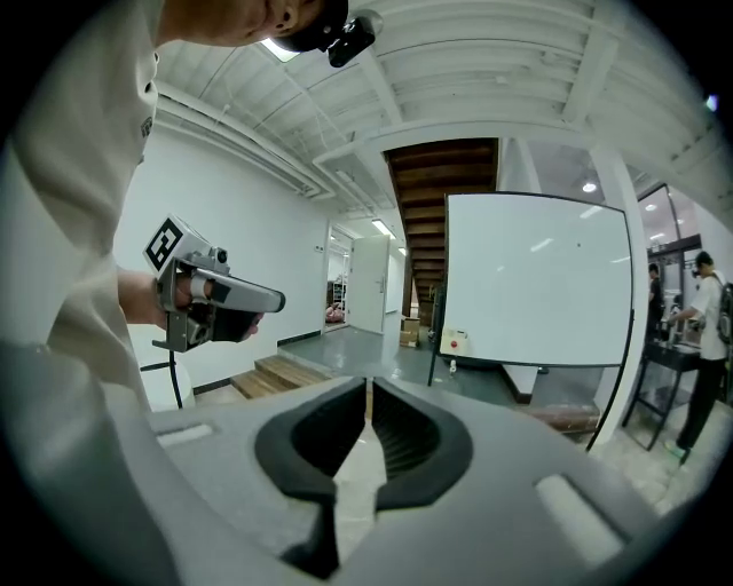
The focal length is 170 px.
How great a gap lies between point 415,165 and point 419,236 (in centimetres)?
117.2

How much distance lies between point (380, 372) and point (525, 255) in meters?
1.616

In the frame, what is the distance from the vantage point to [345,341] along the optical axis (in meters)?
2.734

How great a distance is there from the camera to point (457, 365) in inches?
71.49

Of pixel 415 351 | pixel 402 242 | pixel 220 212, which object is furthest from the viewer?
pixel 402 242

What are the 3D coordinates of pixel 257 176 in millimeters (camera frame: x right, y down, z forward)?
(-1354, -1423, 1653)

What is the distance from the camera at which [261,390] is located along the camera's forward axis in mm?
1432

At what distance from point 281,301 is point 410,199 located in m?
2.405

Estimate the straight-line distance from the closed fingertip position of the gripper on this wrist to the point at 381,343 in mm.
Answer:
2732

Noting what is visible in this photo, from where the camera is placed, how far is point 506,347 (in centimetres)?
70.5

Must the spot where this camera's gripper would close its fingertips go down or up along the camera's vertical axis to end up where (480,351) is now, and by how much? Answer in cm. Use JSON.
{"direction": "down", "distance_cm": 24.2}

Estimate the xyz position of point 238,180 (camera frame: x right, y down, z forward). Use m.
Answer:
(-1.454, -1.274, 1.463)

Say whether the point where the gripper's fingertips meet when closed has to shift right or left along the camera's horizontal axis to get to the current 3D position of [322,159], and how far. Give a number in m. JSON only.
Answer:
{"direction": "left", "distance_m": 0.511}

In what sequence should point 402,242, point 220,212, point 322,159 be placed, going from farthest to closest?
1. point 402,242
2. point 322,159
3. point 220,212

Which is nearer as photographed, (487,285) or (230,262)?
(487,285)

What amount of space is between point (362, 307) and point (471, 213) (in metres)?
3.083

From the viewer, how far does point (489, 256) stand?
75.4 centimetres

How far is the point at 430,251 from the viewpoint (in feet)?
9.436

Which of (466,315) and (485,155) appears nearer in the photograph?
(466,315)

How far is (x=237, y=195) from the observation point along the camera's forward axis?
1.494 metres

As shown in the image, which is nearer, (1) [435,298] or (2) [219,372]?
(2) [219,372]

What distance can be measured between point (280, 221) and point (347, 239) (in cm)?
212.1

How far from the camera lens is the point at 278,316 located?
218.4 cm

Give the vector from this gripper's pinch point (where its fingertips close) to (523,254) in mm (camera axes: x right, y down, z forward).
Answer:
(776, -246, 569)

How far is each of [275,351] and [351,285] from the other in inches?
85.37

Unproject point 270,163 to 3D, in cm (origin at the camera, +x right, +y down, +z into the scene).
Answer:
(-121.2, -162.4, 167.8)

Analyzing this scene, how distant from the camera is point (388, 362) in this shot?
2.022 metres
